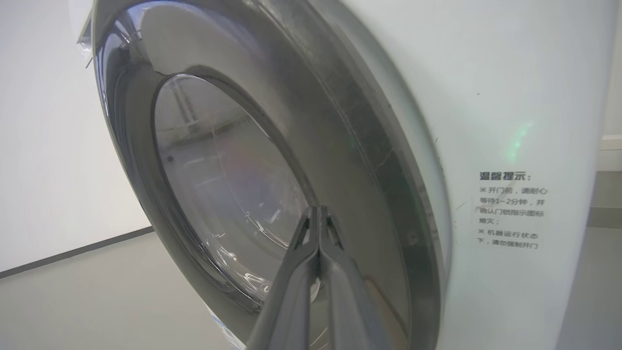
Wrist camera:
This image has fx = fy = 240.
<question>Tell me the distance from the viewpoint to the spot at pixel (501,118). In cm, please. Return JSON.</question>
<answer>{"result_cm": 10.5}</answer>
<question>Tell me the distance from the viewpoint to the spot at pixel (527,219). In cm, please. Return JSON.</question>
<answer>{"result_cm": 11.4}</answer>
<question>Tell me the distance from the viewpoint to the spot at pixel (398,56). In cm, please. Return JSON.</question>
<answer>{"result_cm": 11.8}</answer>
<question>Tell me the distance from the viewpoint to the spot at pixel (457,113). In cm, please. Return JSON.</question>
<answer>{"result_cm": 11.4}</answer>
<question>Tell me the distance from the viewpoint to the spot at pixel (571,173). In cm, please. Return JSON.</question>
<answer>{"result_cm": 9.7}</answer>
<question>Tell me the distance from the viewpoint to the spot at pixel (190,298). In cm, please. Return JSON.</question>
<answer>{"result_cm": 81.5}</answer>
